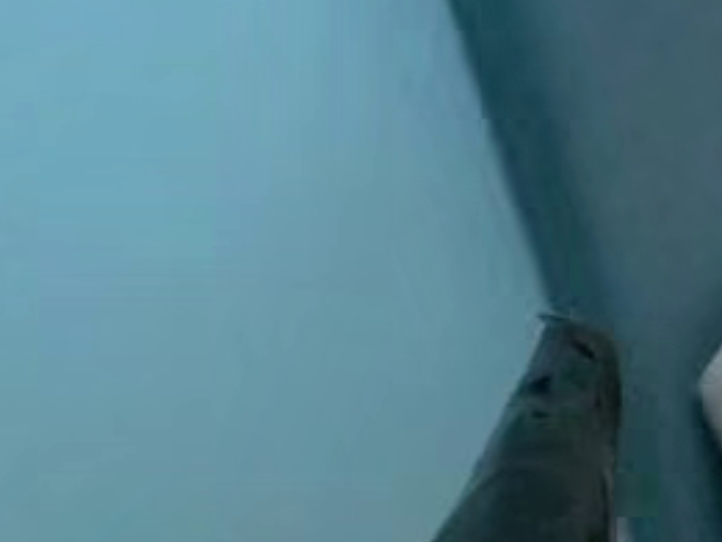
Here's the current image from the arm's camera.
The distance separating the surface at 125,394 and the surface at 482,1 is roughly 29.6 cm.
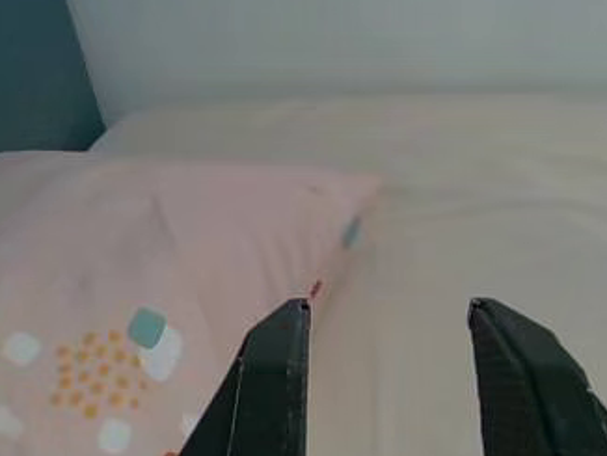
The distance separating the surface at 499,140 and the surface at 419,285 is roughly 25.2 cm.
